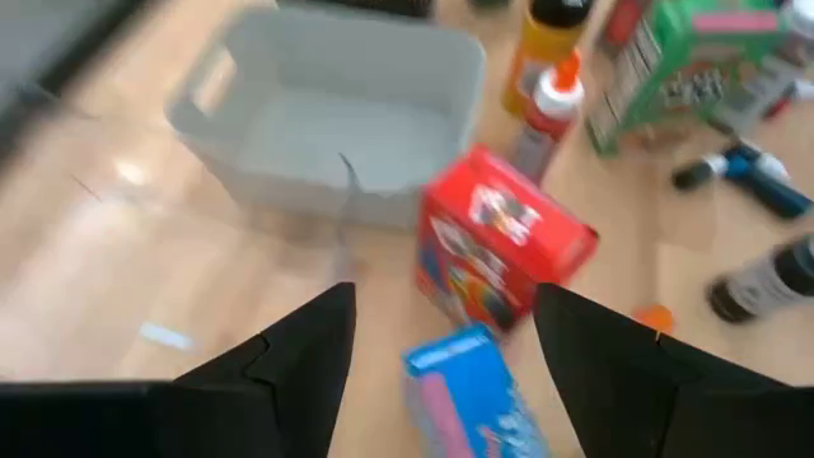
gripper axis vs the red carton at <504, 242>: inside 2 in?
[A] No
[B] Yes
B
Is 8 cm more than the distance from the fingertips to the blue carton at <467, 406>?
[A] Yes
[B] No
A
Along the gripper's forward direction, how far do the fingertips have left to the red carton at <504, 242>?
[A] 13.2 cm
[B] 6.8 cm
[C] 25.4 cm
B
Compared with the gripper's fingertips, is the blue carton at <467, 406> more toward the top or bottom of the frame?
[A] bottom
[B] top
A
